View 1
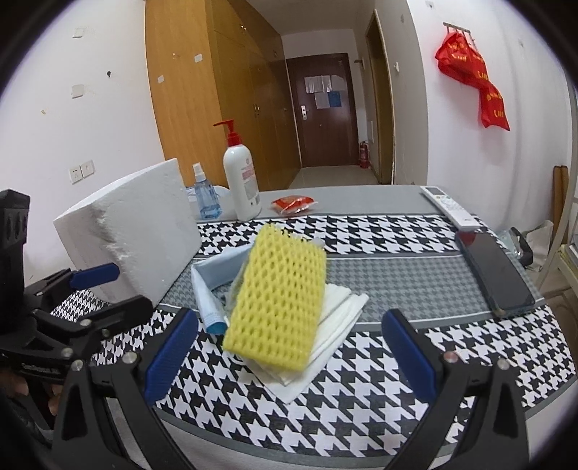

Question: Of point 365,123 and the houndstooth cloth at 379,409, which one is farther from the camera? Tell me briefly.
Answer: Probably point 365,123.

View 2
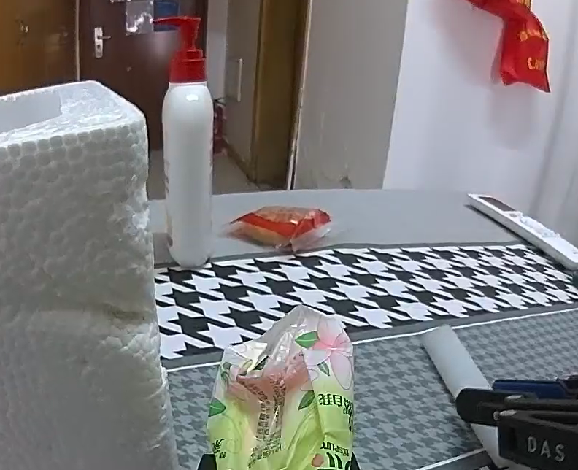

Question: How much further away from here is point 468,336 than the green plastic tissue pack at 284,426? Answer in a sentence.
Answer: Point 468,336 is farther by 0.201 metres.

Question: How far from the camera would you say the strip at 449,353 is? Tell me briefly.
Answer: 0.268 metres, roughly.

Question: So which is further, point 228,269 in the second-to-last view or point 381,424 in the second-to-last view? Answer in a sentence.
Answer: My answer is point 228,269 in the second-to-last view.

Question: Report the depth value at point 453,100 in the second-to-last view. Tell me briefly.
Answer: Around 0.780 metres.

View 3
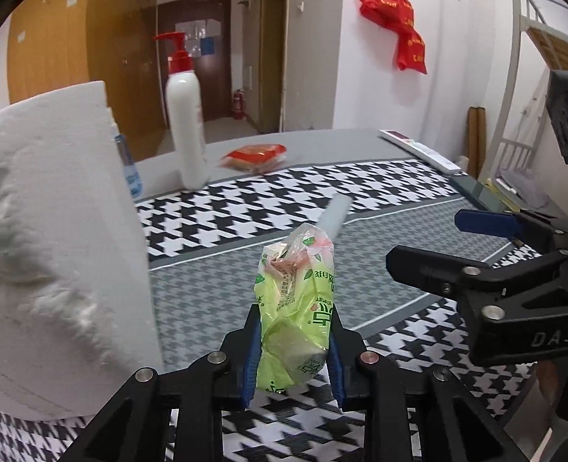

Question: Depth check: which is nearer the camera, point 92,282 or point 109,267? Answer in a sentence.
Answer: I'd say point 92,282.

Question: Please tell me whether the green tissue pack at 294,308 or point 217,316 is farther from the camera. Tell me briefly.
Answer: Looks like point 217,316.

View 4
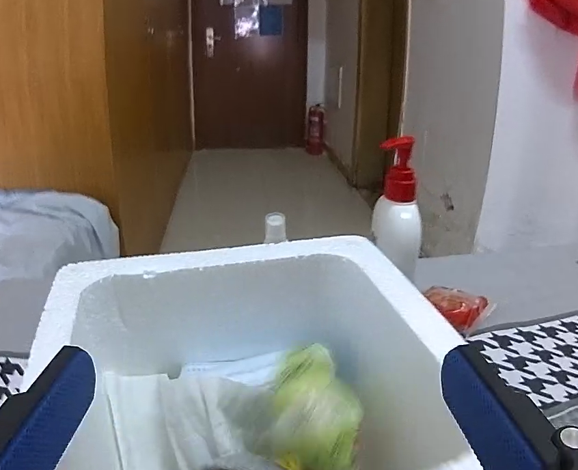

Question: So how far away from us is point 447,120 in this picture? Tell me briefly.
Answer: 1.596 metres, roughly.

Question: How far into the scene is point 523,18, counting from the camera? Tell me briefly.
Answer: 1.108 metres, roughly.

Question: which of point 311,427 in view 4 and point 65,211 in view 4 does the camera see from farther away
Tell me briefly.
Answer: Farther: point 65,211 in view 4

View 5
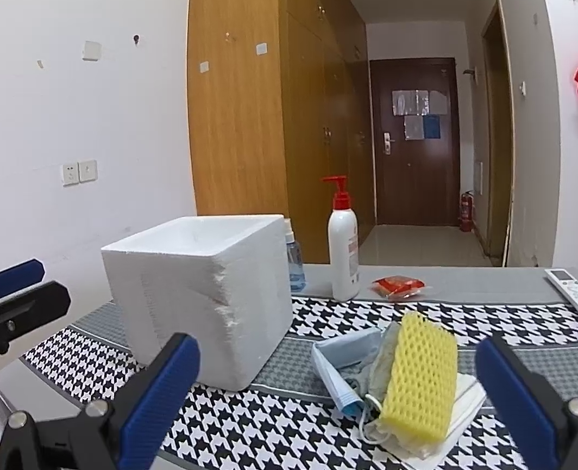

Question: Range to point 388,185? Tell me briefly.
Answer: 3.870 metres.

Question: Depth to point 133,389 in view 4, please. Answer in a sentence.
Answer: Its depth is about 0.211 metres.

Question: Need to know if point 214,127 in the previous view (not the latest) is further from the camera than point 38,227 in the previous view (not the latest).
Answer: Yes.

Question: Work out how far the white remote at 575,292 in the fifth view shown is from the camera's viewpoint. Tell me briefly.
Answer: Close to 0.382 metres.

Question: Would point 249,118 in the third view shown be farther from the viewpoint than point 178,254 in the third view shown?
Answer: Yes.

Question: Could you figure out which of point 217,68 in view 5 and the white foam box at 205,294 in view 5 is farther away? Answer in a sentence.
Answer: Point 217,68 in view 5 is further.

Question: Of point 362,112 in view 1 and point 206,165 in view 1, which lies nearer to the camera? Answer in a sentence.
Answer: Point 206,165 in view 1 is the nearer one.

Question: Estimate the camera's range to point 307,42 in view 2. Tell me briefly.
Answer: Estimated at 1.981 metres.

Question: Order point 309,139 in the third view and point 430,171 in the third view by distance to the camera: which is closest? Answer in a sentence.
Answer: Point 430,171 in the third view is in front.

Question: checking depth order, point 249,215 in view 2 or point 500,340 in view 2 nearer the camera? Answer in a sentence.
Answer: That would be point 500,340 in view 2.

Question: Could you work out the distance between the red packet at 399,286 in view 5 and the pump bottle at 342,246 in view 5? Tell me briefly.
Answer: Around 0.113 metres.

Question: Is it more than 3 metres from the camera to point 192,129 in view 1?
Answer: No.

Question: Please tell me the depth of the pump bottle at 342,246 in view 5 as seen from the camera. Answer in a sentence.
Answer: I'd estimate 0.509 metres.

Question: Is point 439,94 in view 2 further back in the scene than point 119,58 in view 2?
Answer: No.

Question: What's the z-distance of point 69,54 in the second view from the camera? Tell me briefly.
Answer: About 2.947 metres from the camera.

